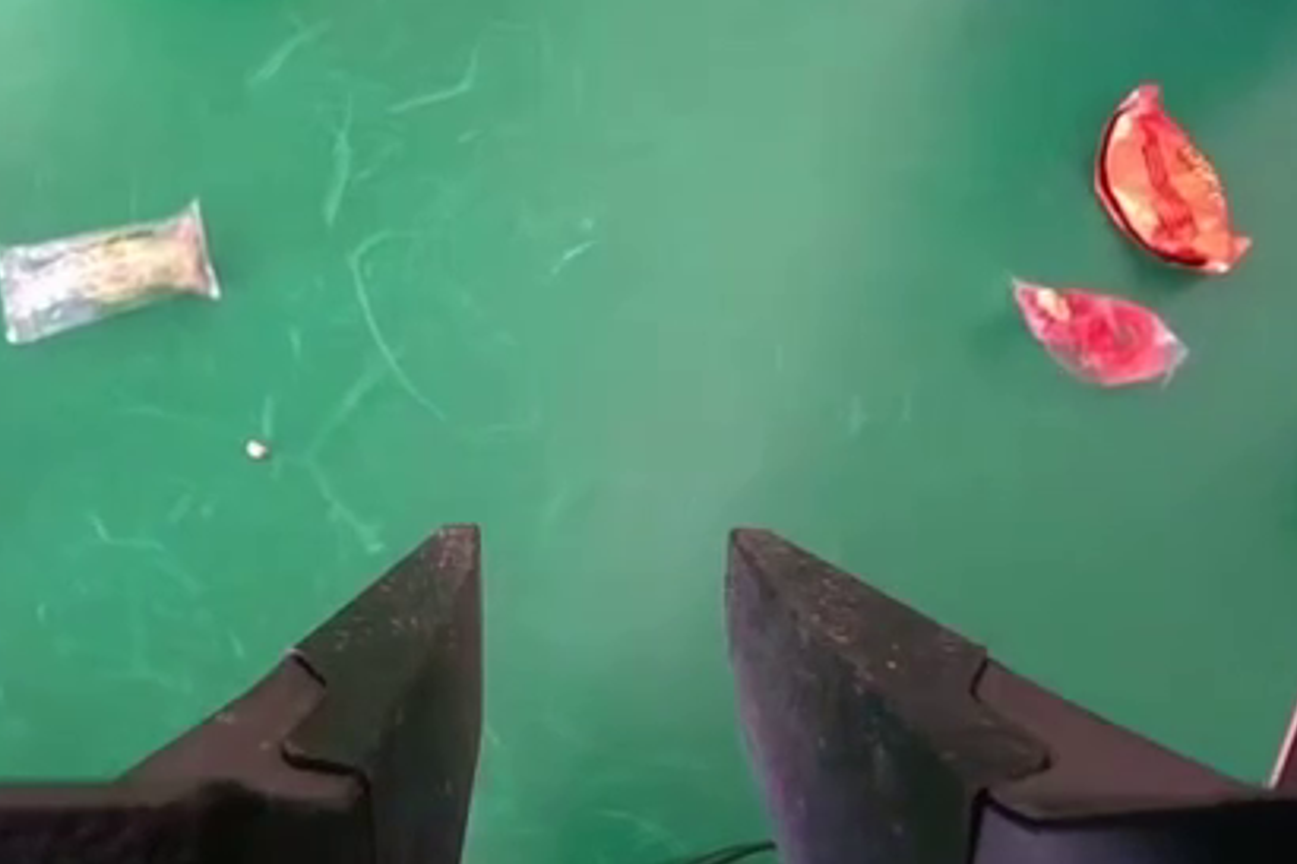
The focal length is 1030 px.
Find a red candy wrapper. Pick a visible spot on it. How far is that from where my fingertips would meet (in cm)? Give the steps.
Where the fingertips would meet: at (610, 572), depth ≈ 11.0 cm
Red candy wrapper: at (1156, 175), depth ≈ 38.9 cm
Forward = object depth - fingertip depth = 38.9 - 11.0 = 27.9 cm
Right of the fingertips ≈ 23.5 cm
Down from the fingertips ≈ -10.2 cm
Straight-line distance = √(forward² + right² + down²) = √(27.9² + 23.5² + (-10.2)²) = 37.9 cm
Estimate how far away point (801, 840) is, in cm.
8.6
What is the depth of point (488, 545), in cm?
36.3
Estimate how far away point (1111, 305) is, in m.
0.380
